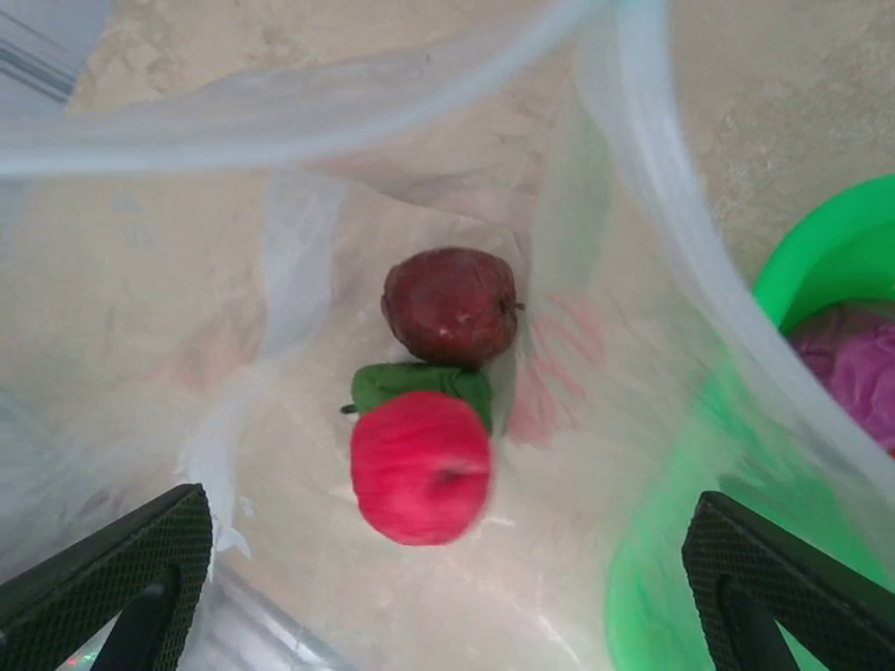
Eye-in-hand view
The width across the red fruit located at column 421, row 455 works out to 64 millimeters.
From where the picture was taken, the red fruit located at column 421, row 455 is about 244 millimeters away.
